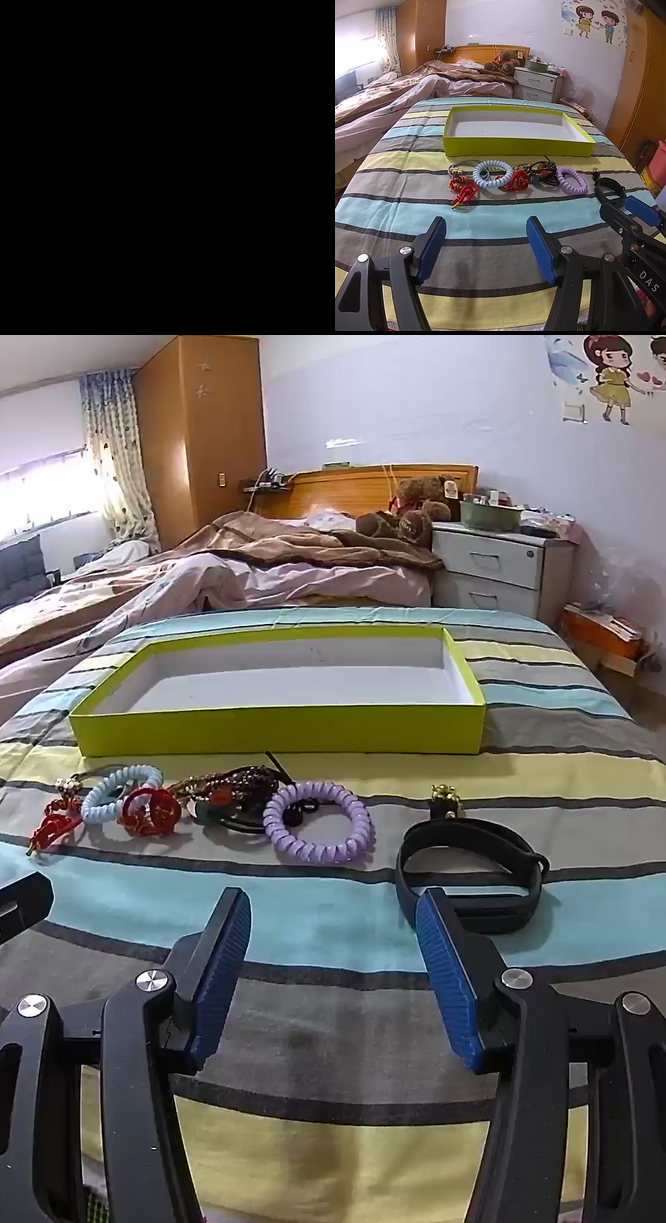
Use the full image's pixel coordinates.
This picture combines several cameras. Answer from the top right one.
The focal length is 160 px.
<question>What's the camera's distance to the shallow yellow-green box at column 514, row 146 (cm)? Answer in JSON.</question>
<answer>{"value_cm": 24.2}</answer>
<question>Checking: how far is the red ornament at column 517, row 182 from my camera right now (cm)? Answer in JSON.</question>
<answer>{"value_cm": 19.4}</answer>
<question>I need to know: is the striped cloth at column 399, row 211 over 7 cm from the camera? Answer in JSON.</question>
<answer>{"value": true}</answer>
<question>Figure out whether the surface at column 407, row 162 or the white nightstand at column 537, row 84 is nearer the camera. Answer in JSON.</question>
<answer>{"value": "surface at column 407, row 162"}</answer>
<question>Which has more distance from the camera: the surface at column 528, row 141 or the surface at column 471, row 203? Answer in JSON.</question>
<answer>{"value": "surface at column 528, row 141"}</answer>
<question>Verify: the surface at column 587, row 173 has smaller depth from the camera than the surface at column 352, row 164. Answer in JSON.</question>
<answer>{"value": true}</answer>
